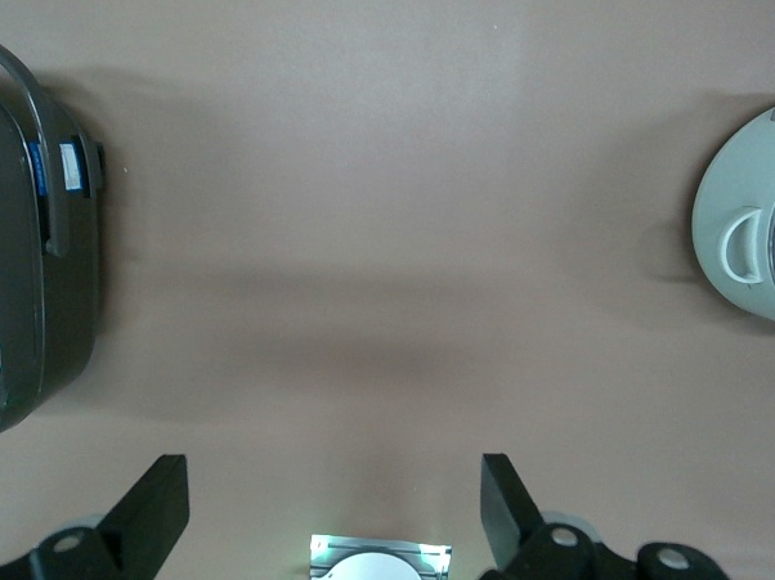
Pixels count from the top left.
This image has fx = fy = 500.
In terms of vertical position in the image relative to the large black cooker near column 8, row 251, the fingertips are further down.
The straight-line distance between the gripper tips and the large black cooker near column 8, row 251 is 16 inches.
